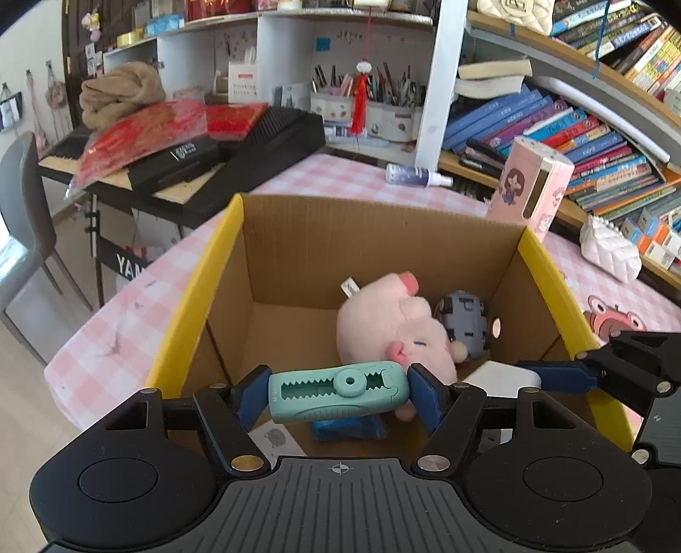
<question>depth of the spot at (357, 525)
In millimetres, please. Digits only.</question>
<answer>43</answer>
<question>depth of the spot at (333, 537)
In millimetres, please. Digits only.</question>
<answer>41</answer>
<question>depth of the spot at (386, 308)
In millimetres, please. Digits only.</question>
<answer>205</answer>
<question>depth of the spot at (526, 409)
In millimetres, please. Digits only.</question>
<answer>76</answer>
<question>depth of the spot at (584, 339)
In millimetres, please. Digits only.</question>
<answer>154</answer>
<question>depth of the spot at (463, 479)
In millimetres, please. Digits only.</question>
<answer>54</answer>
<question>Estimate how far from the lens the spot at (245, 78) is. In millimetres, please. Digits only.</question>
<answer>628</answer>
